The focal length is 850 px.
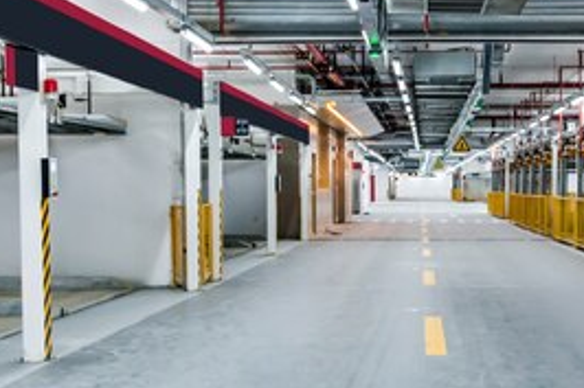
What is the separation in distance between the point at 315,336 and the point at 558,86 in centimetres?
2044

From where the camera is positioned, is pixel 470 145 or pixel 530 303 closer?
pixel 530 303

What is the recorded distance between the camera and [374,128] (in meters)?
41.3

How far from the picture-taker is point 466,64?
72.2 ft

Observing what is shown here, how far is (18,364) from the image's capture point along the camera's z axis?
846 centimetres

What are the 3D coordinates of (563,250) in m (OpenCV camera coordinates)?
(7.06, 1.46, 21.58)

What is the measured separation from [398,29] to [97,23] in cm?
599

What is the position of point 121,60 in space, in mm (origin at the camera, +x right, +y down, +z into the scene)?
(-2069, -1630, 11199)

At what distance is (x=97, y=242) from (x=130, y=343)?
595 cm

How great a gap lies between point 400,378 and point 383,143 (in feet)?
147

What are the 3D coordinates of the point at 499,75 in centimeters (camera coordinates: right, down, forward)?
(648, -368, 2653)

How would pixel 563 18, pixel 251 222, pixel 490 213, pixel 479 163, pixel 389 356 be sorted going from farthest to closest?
pixel 479 163
pixel 490 213
pixel 251 222
pixel 563 18
pixel 389 356

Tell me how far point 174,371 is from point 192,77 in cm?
728

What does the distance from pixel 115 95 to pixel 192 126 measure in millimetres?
1391

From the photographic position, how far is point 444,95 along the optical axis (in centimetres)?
2801

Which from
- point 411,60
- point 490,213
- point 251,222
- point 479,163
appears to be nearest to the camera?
point 411,60

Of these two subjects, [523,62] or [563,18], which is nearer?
[563,18]

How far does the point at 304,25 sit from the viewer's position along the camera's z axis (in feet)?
48.8

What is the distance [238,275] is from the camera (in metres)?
16.7

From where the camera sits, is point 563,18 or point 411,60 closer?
point 563,18

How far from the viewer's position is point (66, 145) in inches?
603

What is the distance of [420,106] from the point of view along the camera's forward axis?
3151cm

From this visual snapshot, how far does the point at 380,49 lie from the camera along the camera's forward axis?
15217 mm
